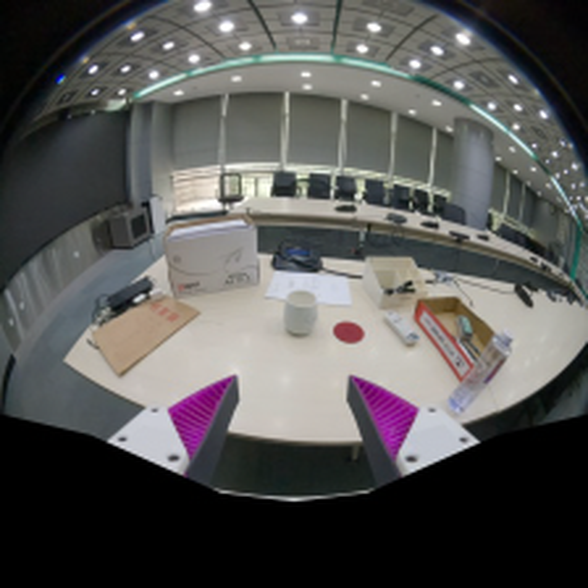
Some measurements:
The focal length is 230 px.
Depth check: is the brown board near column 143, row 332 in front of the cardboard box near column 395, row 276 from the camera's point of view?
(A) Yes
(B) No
A
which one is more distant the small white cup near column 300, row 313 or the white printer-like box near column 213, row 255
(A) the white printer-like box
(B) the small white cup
A
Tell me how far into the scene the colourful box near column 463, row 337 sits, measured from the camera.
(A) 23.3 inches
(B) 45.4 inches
A
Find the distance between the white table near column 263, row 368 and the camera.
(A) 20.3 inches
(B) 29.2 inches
A
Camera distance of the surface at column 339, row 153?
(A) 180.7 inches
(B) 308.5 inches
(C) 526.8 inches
A
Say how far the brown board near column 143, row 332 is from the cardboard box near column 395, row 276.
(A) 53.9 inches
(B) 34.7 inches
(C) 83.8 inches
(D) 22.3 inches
B
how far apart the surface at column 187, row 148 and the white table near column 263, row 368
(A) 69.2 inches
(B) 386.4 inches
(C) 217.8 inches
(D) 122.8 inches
C
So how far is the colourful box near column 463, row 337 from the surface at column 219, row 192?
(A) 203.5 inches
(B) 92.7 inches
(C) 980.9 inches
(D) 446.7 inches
A
